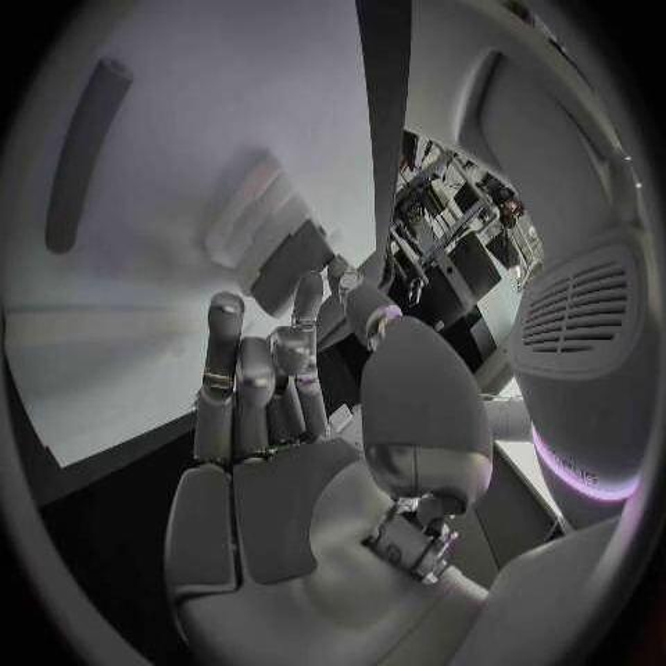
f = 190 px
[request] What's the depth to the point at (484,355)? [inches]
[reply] 91.8 inches
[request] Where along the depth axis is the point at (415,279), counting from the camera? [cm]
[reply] 114.1 centimeters
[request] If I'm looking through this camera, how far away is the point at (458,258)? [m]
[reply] 0.944 meters
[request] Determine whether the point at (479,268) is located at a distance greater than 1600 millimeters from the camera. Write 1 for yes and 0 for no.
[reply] 0
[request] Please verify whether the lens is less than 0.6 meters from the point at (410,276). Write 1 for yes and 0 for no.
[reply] 0
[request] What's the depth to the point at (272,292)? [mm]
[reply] 122 millimeters
